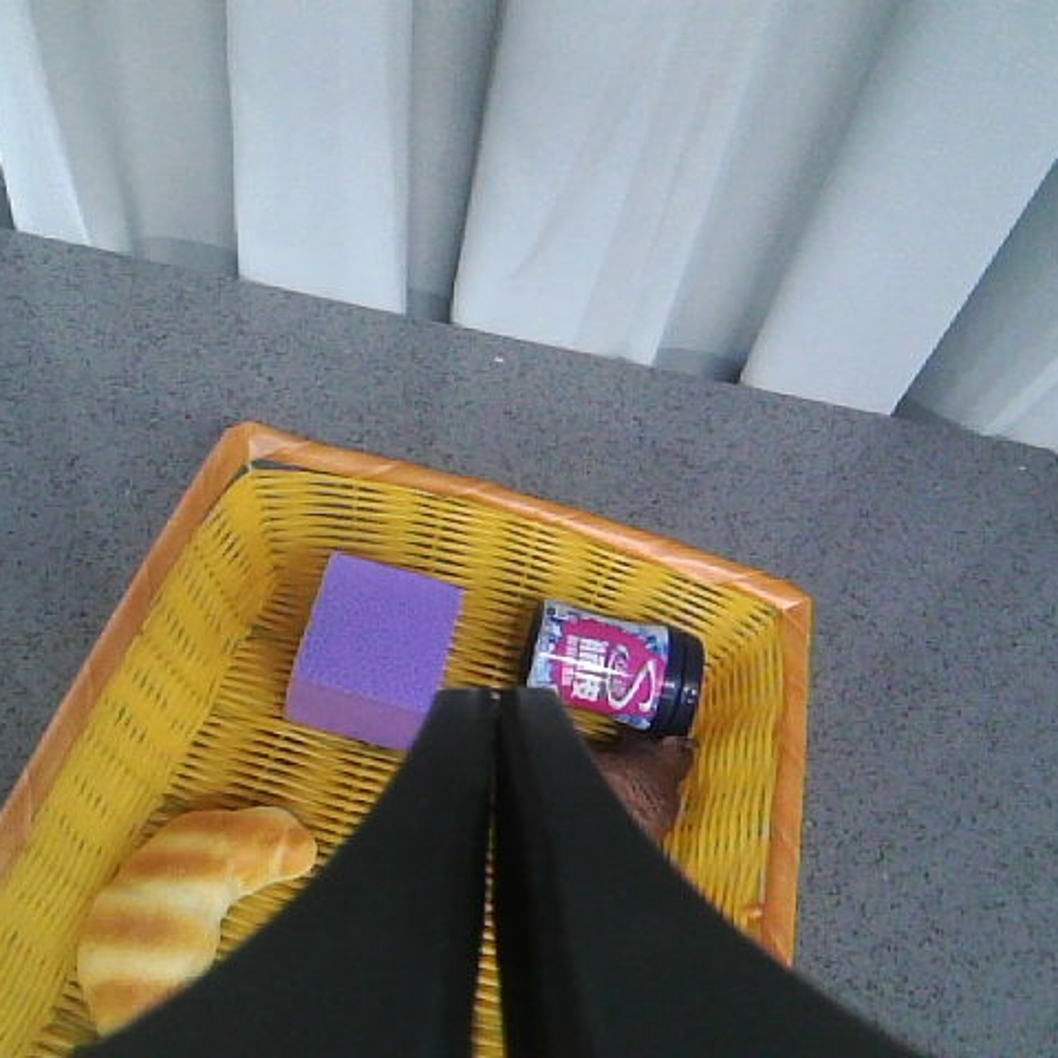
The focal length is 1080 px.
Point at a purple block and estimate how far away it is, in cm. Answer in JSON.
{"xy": [373, 651], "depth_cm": 45.0}
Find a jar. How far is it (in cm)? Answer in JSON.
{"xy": [627, 671], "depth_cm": 48.6}
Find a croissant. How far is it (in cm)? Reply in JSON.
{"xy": [153, 926], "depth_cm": 39.6}
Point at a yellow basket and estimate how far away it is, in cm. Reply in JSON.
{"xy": [166, 726], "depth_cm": 45.6}
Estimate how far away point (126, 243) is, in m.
0.663
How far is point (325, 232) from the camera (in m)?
0.615
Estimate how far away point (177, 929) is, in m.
0.397
